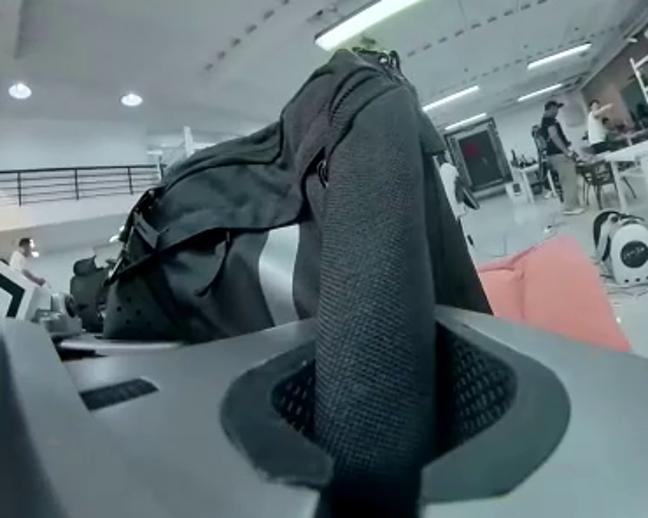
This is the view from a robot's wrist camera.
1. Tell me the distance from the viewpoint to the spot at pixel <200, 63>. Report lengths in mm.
2317 mm
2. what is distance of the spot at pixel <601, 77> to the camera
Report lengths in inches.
94.3 in
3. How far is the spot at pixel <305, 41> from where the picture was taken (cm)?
224.6 cm
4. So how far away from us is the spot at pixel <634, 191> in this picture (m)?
1.857 m
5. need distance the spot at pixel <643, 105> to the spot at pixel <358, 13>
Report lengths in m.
5.128 m
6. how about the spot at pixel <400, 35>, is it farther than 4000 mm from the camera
nope
